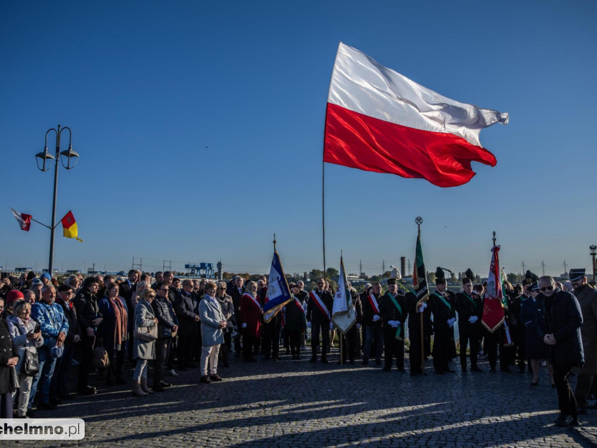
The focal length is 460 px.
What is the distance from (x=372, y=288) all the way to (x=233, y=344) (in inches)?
263

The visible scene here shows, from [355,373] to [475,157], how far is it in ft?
20.0

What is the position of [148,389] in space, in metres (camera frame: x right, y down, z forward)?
(-3.03, 3.34, 9.24)

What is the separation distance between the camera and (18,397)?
768 cm

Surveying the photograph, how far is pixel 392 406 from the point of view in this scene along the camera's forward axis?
8.19m

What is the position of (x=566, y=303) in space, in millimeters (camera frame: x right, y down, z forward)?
(4220, 1257, 7329)

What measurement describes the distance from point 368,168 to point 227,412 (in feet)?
20.3

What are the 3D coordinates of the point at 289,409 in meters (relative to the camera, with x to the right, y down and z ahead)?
(-0.15, 3.21, 7.95)

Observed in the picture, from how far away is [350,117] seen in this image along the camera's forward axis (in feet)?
36.6

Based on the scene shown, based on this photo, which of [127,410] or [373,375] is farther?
[373,375]

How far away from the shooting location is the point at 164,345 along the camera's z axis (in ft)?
31.3

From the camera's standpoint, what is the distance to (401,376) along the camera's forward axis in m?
11.1

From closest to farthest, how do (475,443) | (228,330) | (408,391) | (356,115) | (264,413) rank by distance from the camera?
1. (475,443)
2. (264,413)
3. (408,391)
4. (356,115)
5. (228,330)

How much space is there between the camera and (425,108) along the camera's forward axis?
1164 centimetres

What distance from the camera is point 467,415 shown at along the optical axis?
7701 mm

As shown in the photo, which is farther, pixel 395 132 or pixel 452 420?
pixel 395 132

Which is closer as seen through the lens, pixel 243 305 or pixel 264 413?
pixel 264 413

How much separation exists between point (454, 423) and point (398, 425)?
2.99 ft

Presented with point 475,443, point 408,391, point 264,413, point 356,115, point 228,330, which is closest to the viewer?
point 475,443

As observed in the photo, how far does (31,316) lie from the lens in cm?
777

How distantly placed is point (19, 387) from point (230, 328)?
20.9 ft

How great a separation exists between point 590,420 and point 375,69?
8743 mm

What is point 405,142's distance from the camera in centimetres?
1122
